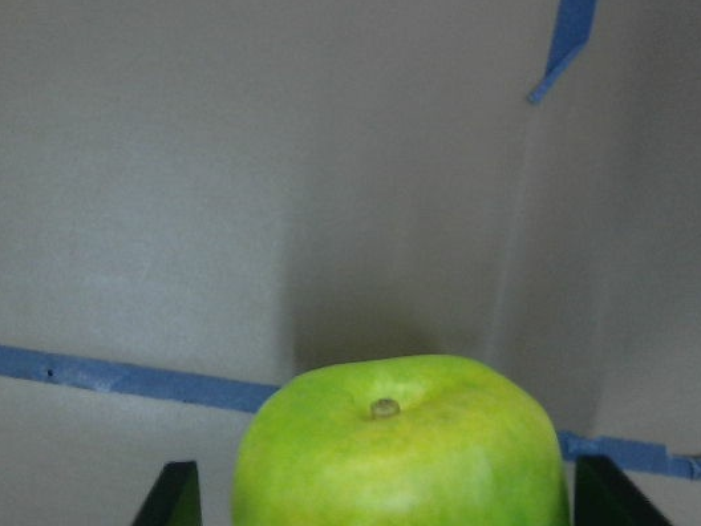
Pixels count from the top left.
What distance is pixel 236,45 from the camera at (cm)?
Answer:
about 17.2 cm
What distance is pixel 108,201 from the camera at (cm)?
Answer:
about 18.1 cm
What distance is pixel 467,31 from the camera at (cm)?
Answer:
about 17.0 cm
